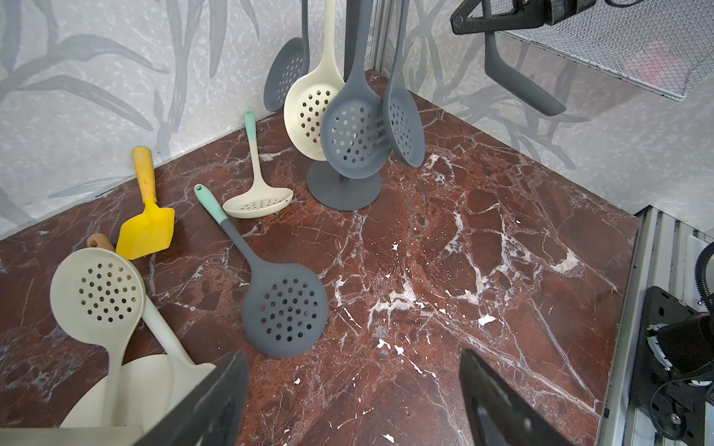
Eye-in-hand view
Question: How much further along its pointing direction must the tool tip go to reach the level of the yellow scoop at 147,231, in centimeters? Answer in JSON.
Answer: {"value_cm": 24.9}

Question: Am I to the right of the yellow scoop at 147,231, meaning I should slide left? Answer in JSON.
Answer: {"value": true}

